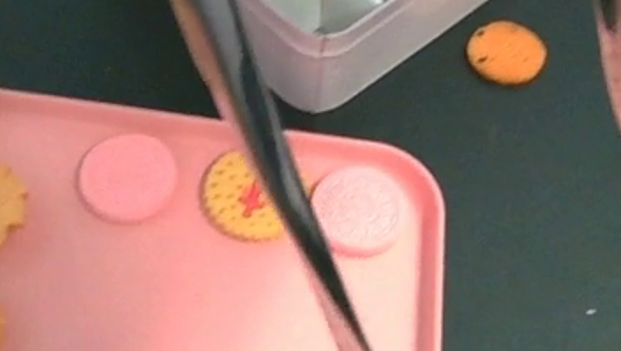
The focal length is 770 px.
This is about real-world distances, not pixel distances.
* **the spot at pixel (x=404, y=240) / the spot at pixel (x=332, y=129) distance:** 0.07m
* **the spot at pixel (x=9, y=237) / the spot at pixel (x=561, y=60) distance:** 0.29m
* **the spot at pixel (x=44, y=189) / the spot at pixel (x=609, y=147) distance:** 0.27m
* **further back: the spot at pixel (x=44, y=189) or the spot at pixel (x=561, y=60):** The spot at pixel (x=561, y=60)
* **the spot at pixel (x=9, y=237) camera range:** 0.34m
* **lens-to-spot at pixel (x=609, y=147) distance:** 0.39m
